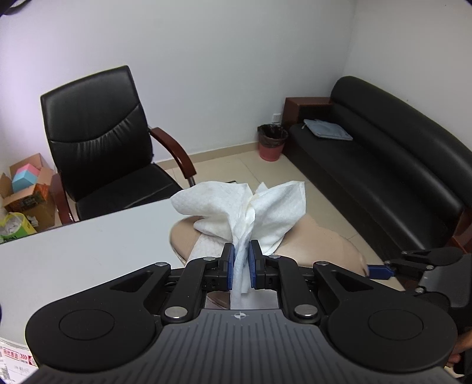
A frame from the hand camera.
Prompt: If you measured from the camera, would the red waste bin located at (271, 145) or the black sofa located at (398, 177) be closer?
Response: The black sofa is nearer.

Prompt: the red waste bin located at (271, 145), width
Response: Somewhere near 23.5 cm.

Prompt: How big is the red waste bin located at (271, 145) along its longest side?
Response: around 34.3 cm

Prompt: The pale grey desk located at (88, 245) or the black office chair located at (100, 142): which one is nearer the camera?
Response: The pale grey desk is closer to the camera.

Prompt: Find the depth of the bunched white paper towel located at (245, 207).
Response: The depth is 16.0 cm.

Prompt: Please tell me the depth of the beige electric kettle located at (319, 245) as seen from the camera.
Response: I'd say 18.2 cm.

